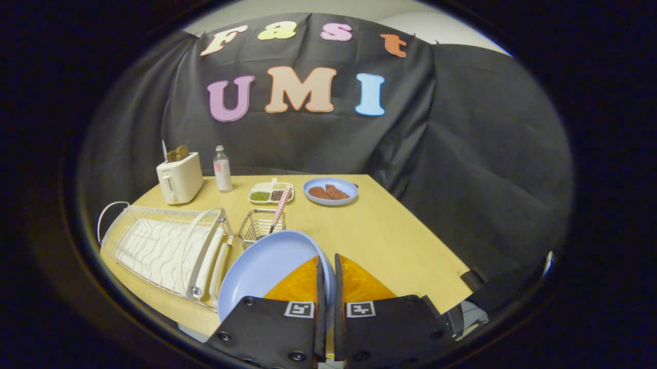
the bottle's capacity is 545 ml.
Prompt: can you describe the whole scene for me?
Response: a gripper reaches over a light wooden table holding a white toaster, a bottle, a wire rack, a small wire basket and some plates, one with brown food on it. behind the table hangs a black cloth with colourful letters spelling "fast umi". the view is round with dark edges, like a fisheye lens.

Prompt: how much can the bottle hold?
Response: the bottle can hold 545 ml.

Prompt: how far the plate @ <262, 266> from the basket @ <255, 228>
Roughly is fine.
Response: 23 cm

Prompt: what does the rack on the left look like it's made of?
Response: metal wire

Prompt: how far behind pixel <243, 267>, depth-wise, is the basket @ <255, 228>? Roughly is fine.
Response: 21 cm

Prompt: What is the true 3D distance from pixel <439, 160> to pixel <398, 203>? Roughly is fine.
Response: 47 cm

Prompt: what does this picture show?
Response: it shows a gripper over a table set with kitchen items, in front of a dark backdrop with big letters on it.

